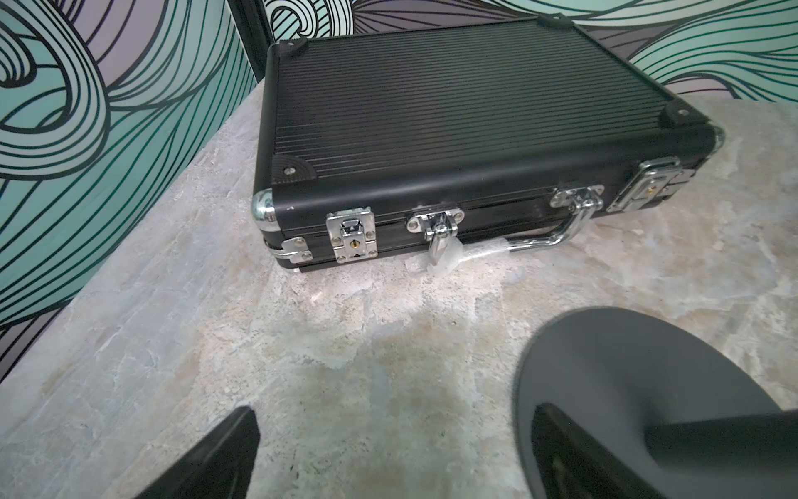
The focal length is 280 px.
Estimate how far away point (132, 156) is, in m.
0.255
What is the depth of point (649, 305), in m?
0.185
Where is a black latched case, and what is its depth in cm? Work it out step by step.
Position in the image: (478, 132)
Opposite edges: (257, 159), (702, 115)
Size in pixels = √((702 - 257)² + (159 - 115)²) = 447 px
Actual size ≈ 29.1 cm
Distance = focal length × actual size / size in pixels = 280 × 29.1 / 447 = 18.2 cm
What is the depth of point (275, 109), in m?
0.196
